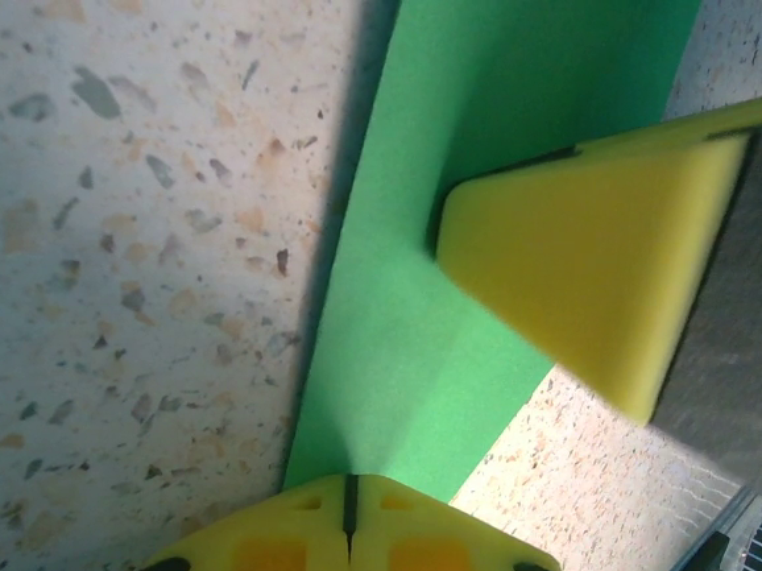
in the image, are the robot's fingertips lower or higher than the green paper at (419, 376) lower
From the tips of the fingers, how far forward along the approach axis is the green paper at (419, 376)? 1.3 cm
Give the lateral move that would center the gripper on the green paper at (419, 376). right by 1.3 cm
